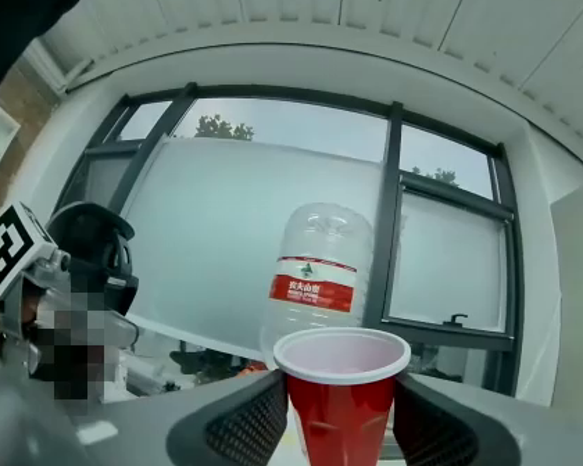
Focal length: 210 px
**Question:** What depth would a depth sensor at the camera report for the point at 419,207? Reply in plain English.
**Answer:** Looks like 103.9 centimetres.

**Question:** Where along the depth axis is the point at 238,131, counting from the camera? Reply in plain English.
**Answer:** That's 146.3 centimetres.

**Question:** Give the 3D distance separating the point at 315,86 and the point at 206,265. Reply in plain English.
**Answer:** About 142.0 centimetres.

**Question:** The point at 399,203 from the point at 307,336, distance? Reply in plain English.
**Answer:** 108.2 centimetres or so.

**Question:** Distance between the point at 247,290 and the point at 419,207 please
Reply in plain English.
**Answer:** Close to 102.5 centimetres.

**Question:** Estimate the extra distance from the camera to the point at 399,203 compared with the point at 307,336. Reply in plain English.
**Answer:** 90.8 centimetres farther.

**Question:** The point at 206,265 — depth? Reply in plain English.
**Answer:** I'd estimate 111.3 centimetres.

